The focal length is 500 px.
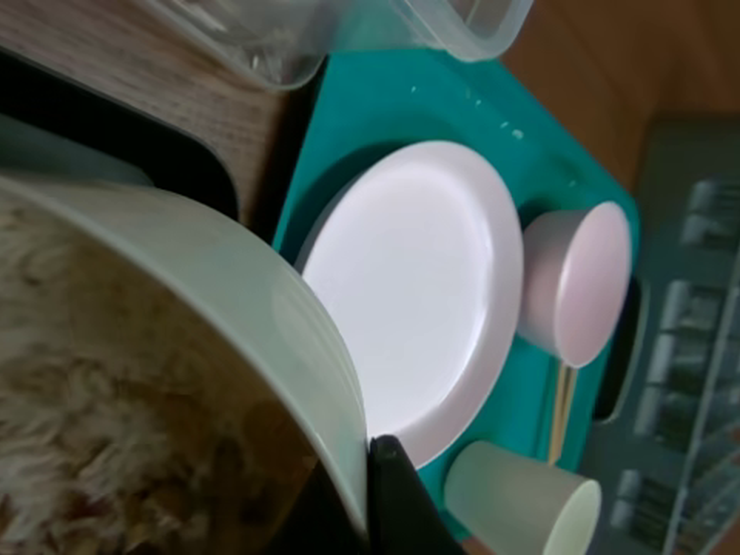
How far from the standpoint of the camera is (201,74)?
0.19 meters

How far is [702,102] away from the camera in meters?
0.59

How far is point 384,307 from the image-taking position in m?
0.27

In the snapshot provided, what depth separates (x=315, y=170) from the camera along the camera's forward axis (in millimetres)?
229

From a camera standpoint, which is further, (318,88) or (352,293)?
(352,293)

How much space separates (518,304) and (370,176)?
0.521 ft

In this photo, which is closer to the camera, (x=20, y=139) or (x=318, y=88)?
(x=20, y=139)

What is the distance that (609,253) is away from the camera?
1.196 ft

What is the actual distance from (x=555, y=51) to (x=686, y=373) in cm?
31.9

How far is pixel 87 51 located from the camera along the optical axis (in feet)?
0.53

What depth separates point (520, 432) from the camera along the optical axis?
0.42 metres

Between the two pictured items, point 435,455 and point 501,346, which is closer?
point 435,455

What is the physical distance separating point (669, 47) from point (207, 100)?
499mm

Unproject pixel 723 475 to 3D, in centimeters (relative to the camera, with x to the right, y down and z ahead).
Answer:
(49.0, 27.4, 69.0)

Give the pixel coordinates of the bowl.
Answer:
(179, 264)

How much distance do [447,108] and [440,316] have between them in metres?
0.12

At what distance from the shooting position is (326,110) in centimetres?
22.7

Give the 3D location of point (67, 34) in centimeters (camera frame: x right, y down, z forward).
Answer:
(-9.7, -7.8, 15.8)
